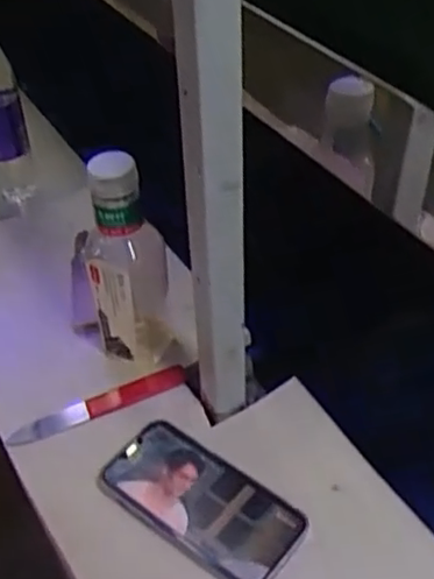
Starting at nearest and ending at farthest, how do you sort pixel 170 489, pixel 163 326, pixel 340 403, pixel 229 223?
1. pixel 229 223
2. pixel 170 489
3. pixel 163 326
4. pixel 340 403

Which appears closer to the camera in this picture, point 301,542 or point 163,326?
point 301,542

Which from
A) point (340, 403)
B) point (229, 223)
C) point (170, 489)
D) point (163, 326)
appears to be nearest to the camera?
point (229, 223)

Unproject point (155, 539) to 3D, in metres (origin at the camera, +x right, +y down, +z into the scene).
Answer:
(-0.048, 0.195, 0.569)

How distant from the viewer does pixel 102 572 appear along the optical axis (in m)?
0.556

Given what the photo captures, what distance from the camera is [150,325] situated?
2.447ft

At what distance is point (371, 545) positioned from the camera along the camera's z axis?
0.566 meters

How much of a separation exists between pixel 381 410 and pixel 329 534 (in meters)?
0.282

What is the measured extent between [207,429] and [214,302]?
0.405 ft

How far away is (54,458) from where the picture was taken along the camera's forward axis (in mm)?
624

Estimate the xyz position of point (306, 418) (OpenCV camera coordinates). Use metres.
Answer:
(0.077, 0.112, 0.645)

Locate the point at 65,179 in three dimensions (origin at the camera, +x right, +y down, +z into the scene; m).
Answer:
(-0.199, -0.143, 0.971)

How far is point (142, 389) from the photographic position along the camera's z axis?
0.685 meters

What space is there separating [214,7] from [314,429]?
1.166 feet

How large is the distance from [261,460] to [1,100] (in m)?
0.583

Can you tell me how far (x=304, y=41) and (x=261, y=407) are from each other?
0.304m

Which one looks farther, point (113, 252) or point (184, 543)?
point (113, 252)

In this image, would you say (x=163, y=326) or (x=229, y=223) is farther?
(x=163, y=326)

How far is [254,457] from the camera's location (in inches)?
24.44

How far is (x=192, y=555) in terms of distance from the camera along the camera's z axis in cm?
55.5

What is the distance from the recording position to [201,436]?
2.088ft

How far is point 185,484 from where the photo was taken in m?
0.595
